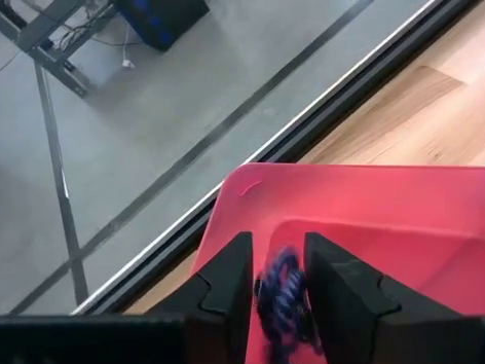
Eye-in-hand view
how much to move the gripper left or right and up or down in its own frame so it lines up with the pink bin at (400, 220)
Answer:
Shift 0.089 metres right and 0.039 metres down.
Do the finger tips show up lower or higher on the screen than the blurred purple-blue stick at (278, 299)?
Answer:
In the 2D image, the finger tips appear higher than the blurred purple-blue stick at (278, 299).
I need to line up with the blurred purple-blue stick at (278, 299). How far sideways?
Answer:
From here, 0.001 metres left.
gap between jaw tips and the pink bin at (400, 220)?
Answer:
That's about 0.140 metres.
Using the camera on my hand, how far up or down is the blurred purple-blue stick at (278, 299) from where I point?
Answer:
0.010 metres down.
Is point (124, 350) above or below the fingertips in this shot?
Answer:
Point (124, 350) appears below the fingertips in the shot.
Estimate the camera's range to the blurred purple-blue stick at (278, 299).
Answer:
0.099 metres, roughly.
